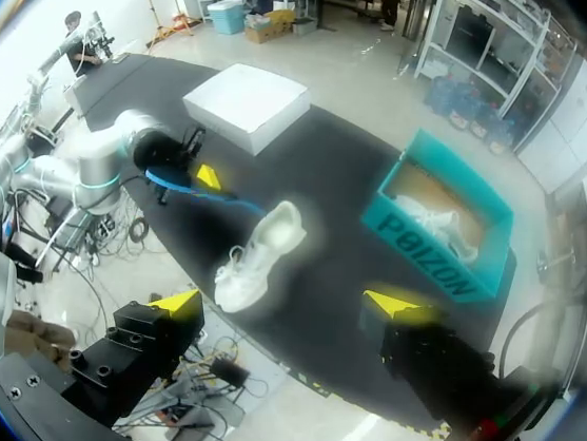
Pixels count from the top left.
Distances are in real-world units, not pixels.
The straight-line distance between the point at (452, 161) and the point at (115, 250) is 208 centimetres.
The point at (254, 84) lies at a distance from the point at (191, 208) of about 47 centimetres.
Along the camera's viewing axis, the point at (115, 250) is 134 centimetres out.
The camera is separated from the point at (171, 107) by 79 centimetres.
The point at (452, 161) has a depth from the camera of 51 centimetres.
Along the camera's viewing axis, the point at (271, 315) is 50 centimetres out.
